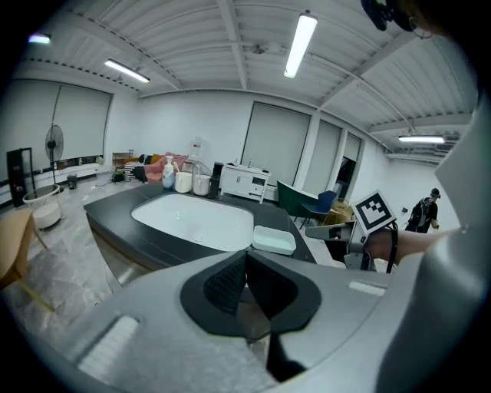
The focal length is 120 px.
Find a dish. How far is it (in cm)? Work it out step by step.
Position in the image: (274, 240)
Opposite edges: (253, 236), (296, 245)
Size in pixels = sqrt((296 - 253)^2 + (245 - 236)^2) = 44 px
Actual size ≈ 12.8 cm
Depth = focal length * actual size / size in pixels = 120 * 12.8 / 44 = 34.9 cm
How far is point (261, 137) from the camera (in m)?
2.901
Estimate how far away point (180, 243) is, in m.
0.251
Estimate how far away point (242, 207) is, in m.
0.549
